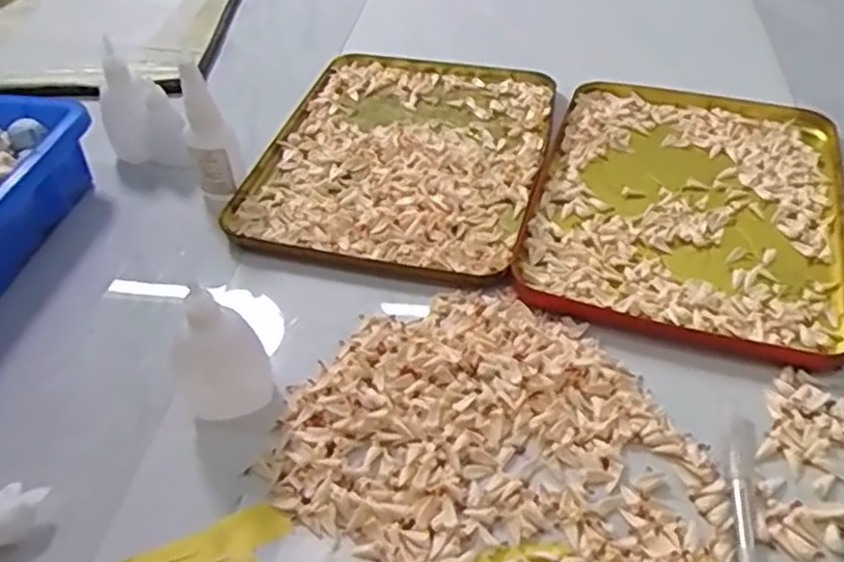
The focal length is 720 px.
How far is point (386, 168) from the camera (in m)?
0.545
